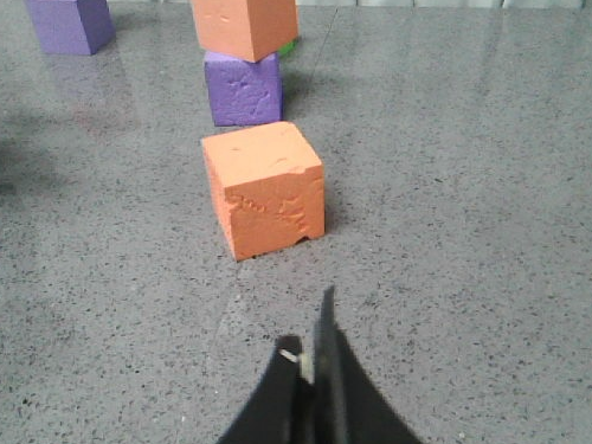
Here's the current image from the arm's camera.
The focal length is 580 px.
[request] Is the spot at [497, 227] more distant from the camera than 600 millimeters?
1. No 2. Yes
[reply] 1. No
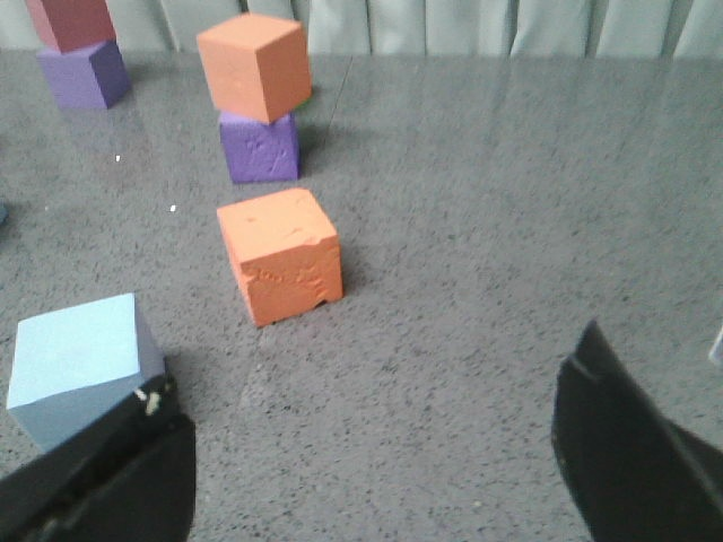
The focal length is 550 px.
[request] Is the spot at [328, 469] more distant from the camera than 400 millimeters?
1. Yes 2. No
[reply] 2. No
